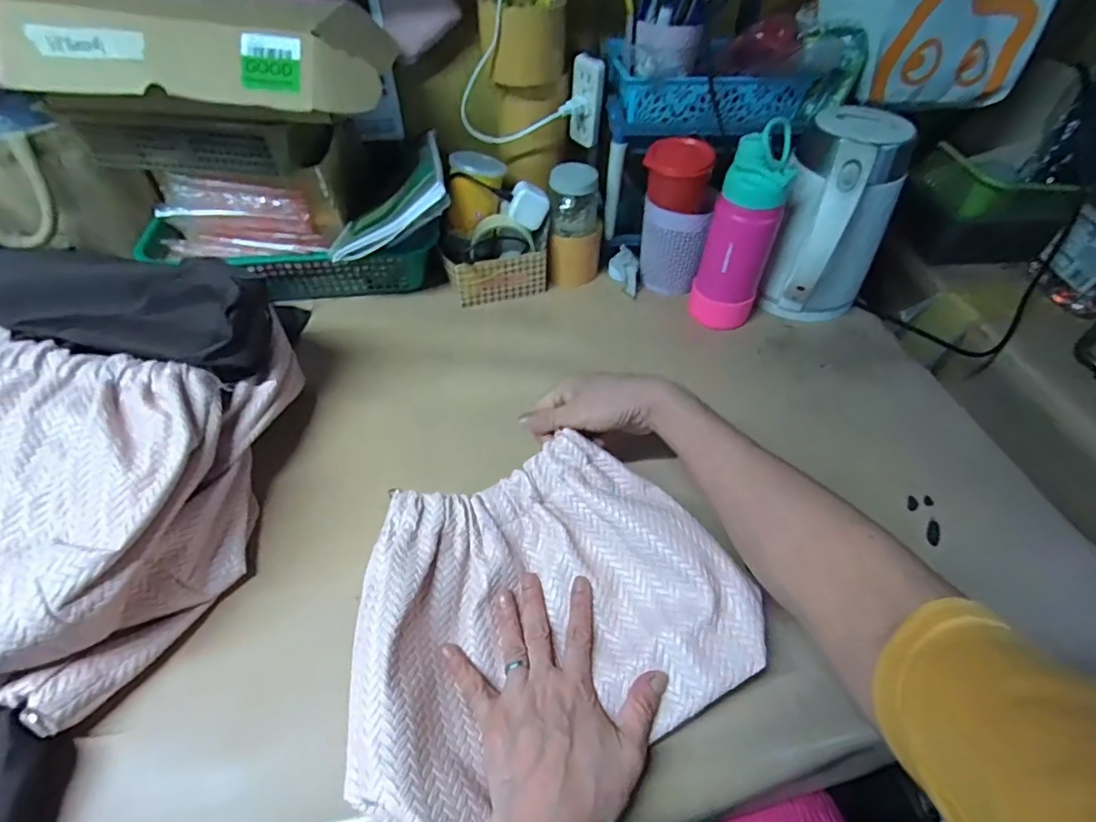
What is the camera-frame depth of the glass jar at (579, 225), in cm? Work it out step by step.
Edge pixels: (574, 161), (575, 287)
Actual size parallel to the image plane ≈ 16.5 cm
Size in pixels = √((575 - 574)² + (287 - 161)²) = 126 px
Focal length ≈ 520 px
Depth = focal length × actual size / size in pixels = 520 × 16.5 / 126 = 68.1 cm
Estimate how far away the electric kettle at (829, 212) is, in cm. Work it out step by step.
Edge pixels: (865, 106), (810, 320)
Actual size parallel to the image plane ≈ 25.9 cm
Size in pixels = √((865 - 810)² + (320 - 106)²) = 221 px
Depth = focal length × actual size / size in pixels = 520 × 25.9 / 221 = 60.9 cm
